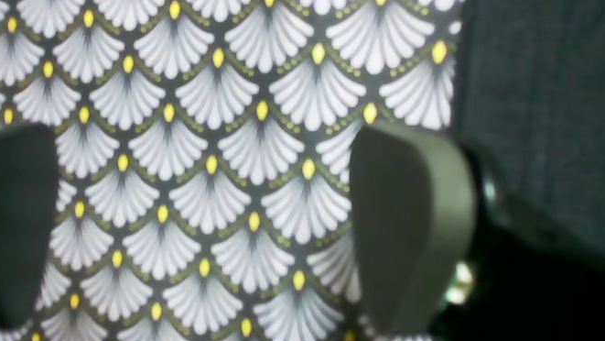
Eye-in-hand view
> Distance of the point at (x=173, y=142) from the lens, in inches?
7.5
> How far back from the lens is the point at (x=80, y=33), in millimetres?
197
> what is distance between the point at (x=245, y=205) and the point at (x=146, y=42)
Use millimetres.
76
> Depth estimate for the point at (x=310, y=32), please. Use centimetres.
18.1
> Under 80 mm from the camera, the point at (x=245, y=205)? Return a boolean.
false
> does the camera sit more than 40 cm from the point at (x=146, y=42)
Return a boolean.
false
